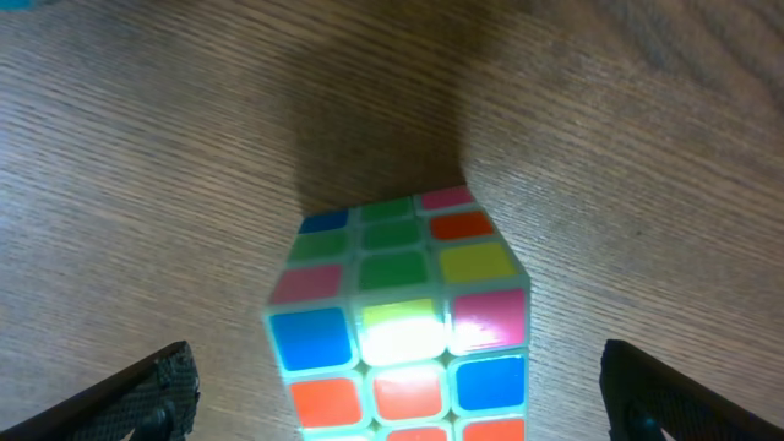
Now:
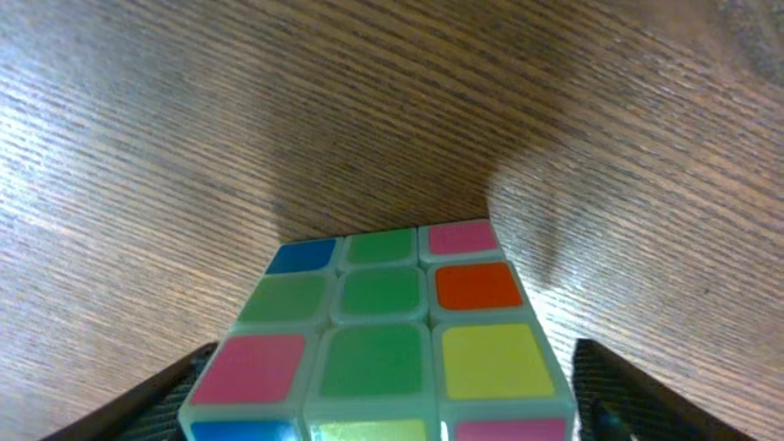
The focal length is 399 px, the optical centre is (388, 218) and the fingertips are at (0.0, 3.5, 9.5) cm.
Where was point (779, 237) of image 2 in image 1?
[685, 185]
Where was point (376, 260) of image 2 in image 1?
[384, 218]
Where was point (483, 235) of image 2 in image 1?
[462, 194]
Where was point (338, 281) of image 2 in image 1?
[357, 232]
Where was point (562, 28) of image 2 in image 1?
[509, 37]
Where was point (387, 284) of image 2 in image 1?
[395, 230]
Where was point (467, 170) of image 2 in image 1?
[447, 148]
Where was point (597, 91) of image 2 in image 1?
[539, 81]
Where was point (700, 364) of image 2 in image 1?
[641, 295]
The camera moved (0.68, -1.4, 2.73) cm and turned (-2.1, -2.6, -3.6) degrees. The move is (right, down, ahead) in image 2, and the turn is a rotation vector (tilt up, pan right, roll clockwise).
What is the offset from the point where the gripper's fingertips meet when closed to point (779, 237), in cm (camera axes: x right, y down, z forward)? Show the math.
Same point in image 1: (685, 185)
Lens distortion: small
With the camera's turn undone = (685, 185) rotated by (2.1, 2.6, 3.6) degrees = (717, 189)
Shift in x = 717 - 779 = -62 px
Pixels from centre = 717 - 388 = 329 px
Depth = (focal length * move right - pixels from centre * move ahead) / shift = (399 * 0.68 - 329 * 2.73) / (-62) = (271.32 - 898.17) / (-62) = -626.85 / (-62) = 10.1 cm
Right of the camera = (x - centre x) * depth / focal length = (779 - 388) * 10.1 / 399 = 9.9 cm
Down from the camera = (y - centre y) * depth / focal length = (237 - 218) * 10.1 / 399 = 0.5 cm
From the fingertips = (right, down, depth) - fingertips = (9.9, 0.5, 10.1) - (0.0, 3.5, 9.5) = (9.9, -3.0, 0.6) cm
Between the fingers? no
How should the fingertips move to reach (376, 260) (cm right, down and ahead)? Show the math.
Same point in image 1: (384, 218)
Lens distortion: small
With the camera's turn undone = (384, 218) rotated by (2.1, 2.6, 3.6) degrees = (403, 204)
Shift in y = 204 - 260 = -56 px
Pixels from centre = 204 - 218 = -14 px
Depth = (focal length * move down - pixels from centre * move ahead) / shift = (399 * (-1.4) - (-14) * 2.73) / (-56) = (-558.6 - (-38.22)) / (-56) = -520.38 / (-56) = 9.3 cm
Right of the camera = (x - centre x) * depth / focal length = (376 - 388) * 9.3 / 399 = -0.3 cm
Down from the camera = (y - centre y) * depth / focal length = (260 - 218) * 9.3 / 399 = 1.0 cm
From the fingertips = (right, down, depth) - fingertips = (-0.3, 1.0, 9.3) - (0.0, 3.5, 9.5) = (-0.3, -2.5, -0.2) cm
Between the fingers? no
